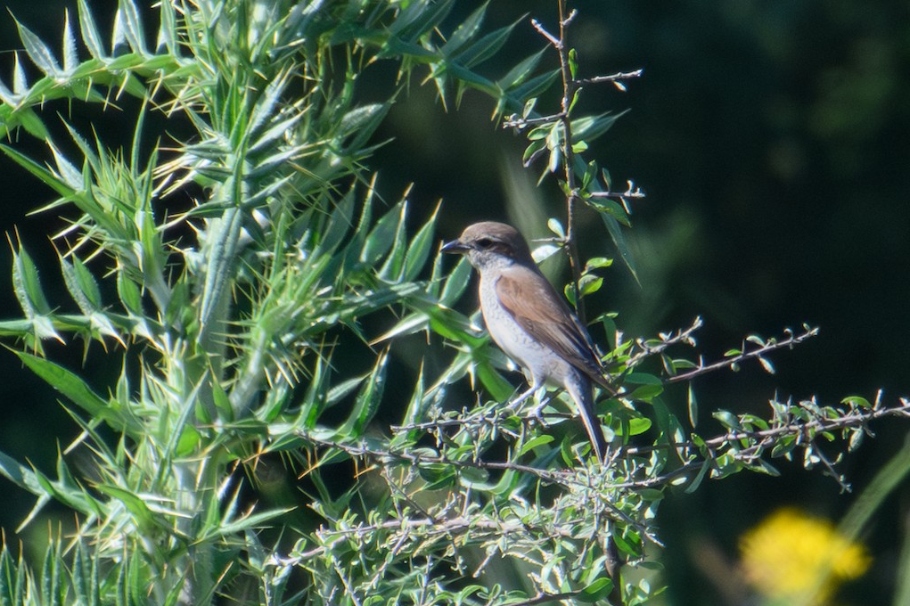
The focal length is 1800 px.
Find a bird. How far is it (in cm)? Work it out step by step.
Position in the image: (534, 320)
Edges: (471, 225), (606, 452)
Size in the image = √((606 − 471)² + (452 − 225)²) = 264 px
Real size ≈ 19.5 cm
Distance = focal length × real size / size in the image = 1800 × 19.5 / 264 = 133.0 cm
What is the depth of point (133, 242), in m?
0.877
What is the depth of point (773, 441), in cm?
85.5
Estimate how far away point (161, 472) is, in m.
0.860
